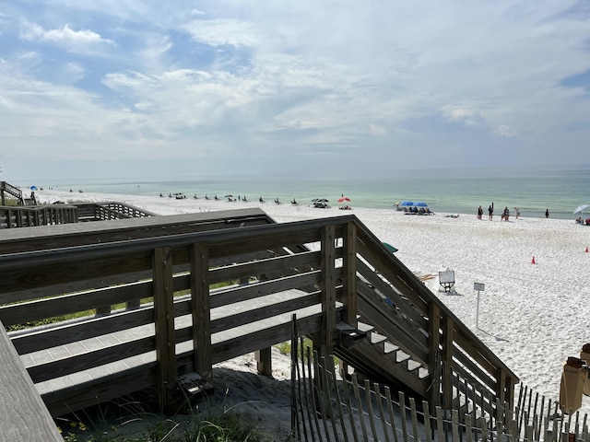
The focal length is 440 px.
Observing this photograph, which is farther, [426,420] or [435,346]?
[435,346]

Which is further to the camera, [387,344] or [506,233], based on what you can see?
[506,233]

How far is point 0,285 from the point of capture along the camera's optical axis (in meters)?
2.68

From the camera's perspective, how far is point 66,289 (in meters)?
3.00

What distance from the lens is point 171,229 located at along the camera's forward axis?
554 centimetres

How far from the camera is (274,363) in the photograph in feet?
23.5

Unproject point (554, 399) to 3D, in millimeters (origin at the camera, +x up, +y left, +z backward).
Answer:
(-3558, -5176, -8820)

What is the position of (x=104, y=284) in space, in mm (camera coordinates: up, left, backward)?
(-455, 1351, -3139)

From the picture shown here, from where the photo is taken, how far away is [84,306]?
3076mm

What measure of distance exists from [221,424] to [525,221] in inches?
1790

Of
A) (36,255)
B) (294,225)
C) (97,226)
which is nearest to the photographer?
(36,255)

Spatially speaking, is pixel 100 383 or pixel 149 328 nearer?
pixel 100 383

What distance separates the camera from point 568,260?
77.8ft

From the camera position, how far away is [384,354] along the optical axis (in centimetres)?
537

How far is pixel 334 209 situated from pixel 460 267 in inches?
1518

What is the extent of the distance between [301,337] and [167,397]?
58.8 inches

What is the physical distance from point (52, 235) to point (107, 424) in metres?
2.01

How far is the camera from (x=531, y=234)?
33.2 meters

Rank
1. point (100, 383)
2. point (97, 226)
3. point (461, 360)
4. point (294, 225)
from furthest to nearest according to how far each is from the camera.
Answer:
point (461, 360) > point (97, 226) > point (294, 225) > point (100, 383)

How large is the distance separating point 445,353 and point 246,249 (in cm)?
374

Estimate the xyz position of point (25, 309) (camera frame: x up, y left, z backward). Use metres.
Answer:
(-0.57, 1.72, -2.81)

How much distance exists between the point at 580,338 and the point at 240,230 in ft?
39.8

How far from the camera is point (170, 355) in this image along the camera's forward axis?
351cm
